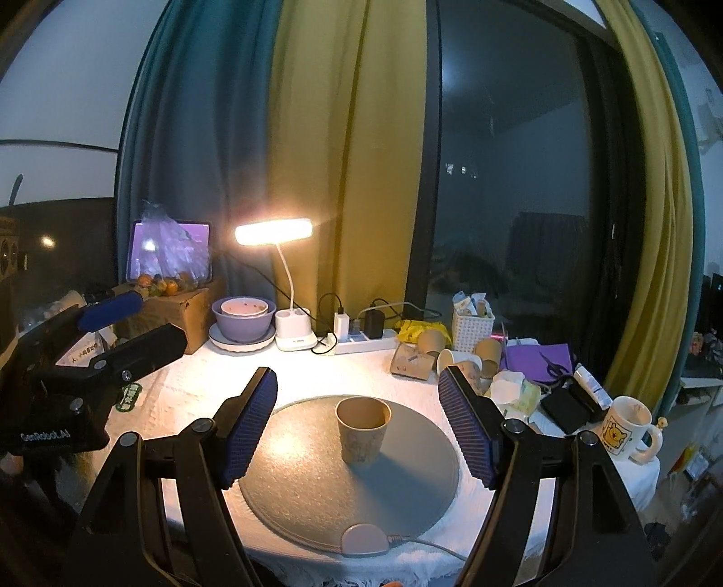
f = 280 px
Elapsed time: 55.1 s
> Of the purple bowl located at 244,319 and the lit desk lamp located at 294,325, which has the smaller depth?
the purple bowl
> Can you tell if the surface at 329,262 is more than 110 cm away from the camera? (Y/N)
N
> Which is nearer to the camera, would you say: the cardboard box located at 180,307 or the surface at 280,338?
the cardboard box located at 180,307
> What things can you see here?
Lamp, paper cups, mug, bowls, white basket, power strip, curtains, window, robot grippers.
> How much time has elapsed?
The elapsed time is 55.1 s.
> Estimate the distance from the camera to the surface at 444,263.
78.7 cm
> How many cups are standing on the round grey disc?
There is one cup on the round grey disc.
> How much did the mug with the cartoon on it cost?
Can't tell from the photo.
